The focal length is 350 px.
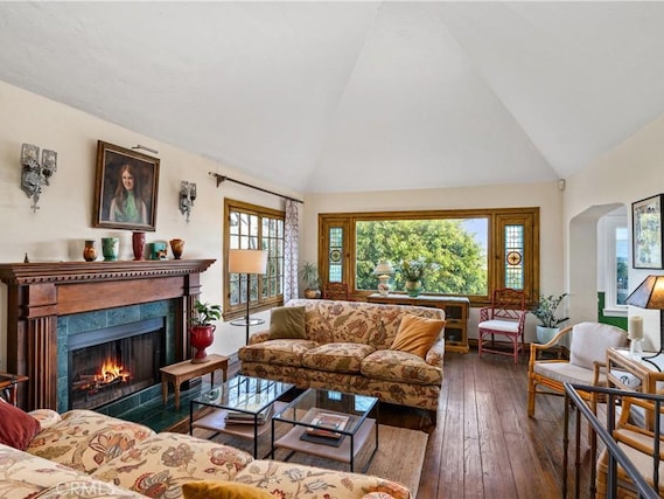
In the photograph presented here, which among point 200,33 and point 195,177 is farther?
point 195,177

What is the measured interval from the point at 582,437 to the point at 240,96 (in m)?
4.27

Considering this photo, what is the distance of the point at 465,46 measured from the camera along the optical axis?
11.0ft

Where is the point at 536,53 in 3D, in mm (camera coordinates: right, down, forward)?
(1669, -1601, 2794)

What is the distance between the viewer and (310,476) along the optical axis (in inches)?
56.8

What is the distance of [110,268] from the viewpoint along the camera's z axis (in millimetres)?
2925

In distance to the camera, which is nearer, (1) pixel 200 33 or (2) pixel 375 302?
(1) pixel 200 33

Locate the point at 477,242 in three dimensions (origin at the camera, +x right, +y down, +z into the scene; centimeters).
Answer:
(244, -12, 577)

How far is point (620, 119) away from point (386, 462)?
3.35 meters

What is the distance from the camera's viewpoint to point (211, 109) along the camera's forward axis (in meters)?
3.57

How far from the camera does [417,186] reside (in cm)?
587

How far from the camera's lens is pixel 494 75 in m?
3.60

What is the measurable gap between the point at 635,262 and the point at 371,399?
8.49 feet

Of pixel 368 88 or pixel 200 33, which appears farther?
pixel 368 88

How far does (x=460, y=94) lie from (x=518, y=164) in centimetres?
160

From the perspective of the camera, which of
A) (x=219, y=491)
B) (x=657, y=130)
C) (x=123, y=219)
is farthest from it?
(x=123, y=219)

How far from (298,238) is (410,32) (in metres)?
3.77

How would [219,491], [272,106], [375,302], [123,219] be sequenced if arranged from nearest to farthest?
[219,491], [123,219], [272,106], [375,302]

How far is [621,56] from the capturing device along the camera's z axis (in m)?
2.32

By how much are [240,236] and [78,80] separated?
259 centimetres

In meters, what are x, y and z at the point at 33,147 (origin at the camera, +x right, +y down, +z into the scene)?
(-2.07, -0.70, 2.52)

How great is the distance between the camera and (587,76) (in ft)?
8.78

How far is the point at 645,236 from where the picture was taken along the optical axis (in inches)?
108
